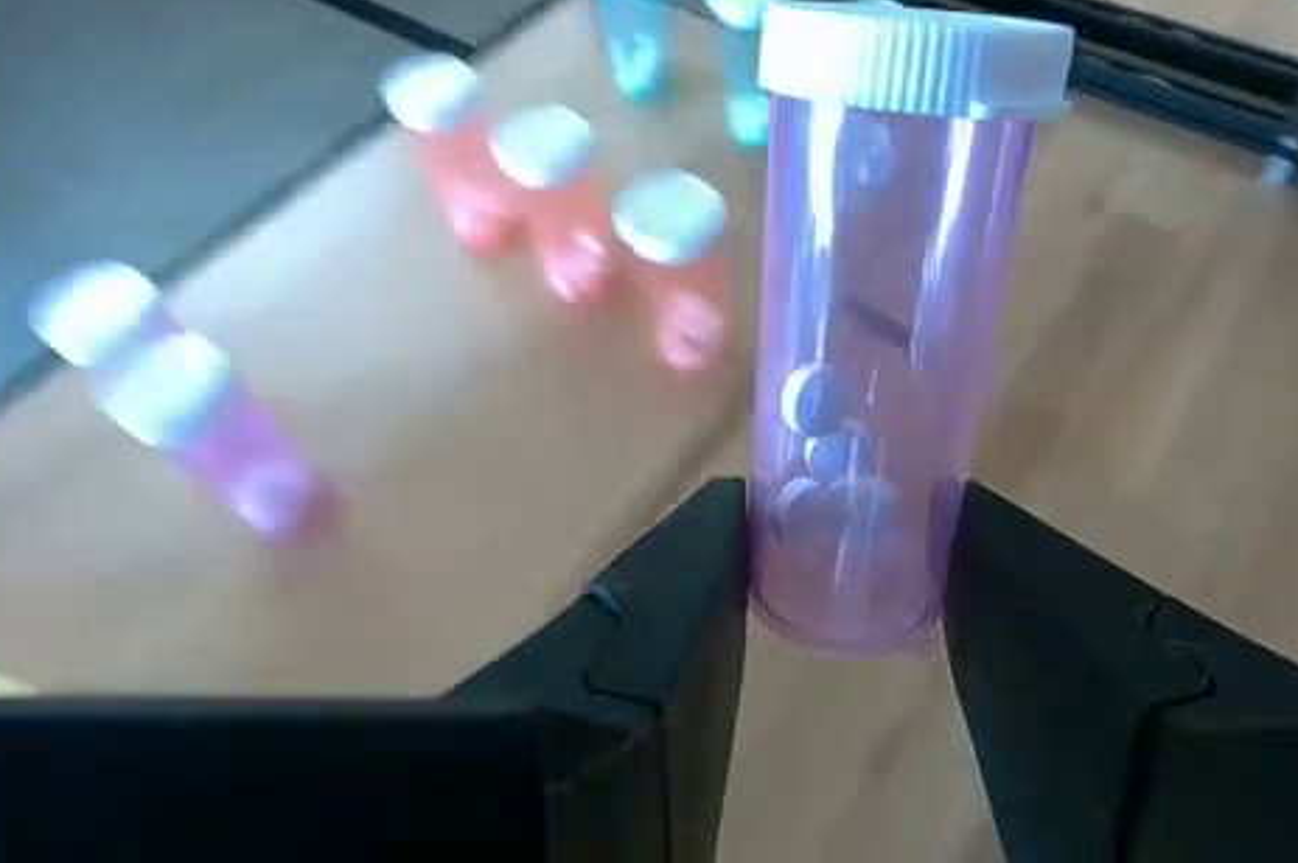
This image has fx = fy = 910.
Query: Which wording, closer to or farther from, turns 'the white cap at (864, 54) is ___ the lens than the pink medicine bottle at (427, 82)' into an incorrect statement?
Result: farther from
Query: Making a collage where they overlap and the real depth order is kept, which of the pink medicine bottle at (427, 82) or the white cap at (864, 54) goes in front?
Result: the white cap
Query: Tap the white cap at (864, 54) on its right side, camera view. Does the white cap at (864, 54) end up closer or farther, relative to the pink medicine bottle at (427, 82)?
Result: closer
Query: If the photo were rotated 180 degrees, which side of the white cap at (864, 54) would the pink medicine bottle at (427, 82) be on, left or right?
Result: right
